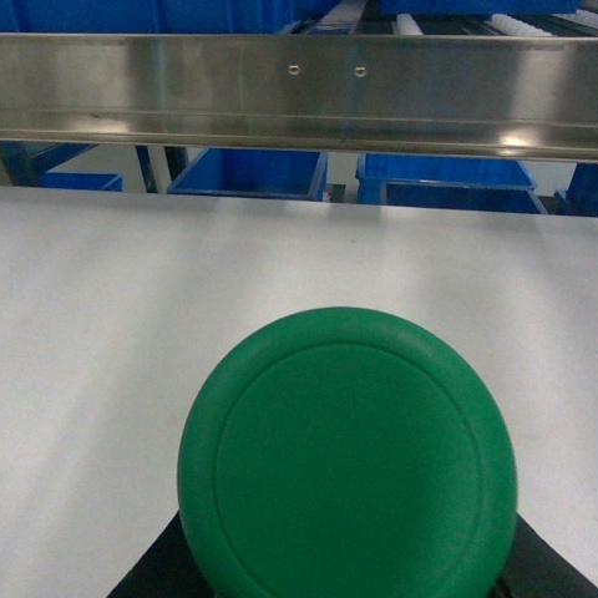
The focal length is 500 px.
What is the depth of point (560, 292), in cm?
42.5
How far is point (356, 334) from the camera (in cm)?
6.6
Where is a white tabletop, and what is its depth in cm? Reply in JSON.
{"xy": [40, 324], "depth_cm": 42.5}
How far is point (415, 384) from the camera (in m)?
0.065
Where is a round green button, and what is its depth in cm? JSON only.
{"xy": [348, 455], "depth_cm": 6.3}
